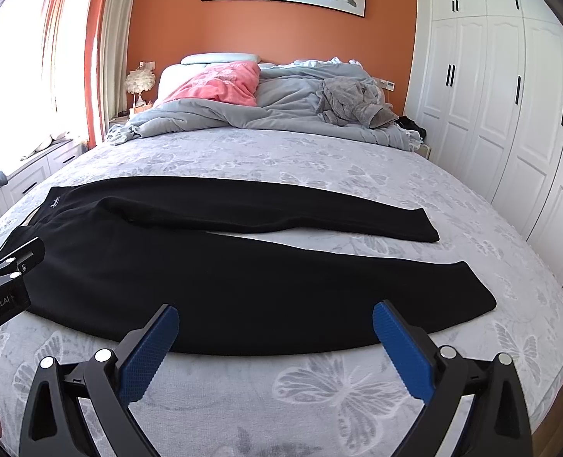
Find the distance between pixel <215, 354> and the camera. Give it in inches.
7.7 in from the camera.

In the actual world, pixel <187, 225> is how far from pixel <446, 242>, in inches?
I'd say 19.6 in.

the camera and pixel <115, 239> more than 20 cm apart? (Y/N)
Y.

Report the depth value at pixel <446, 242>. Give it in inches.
16.4 in from the camera.

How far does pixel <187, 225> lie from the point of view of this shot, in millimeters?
Maybe 334 mm.

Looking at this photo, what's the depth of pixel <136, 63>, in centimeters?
It's roughly 153.1 cm from the lens.

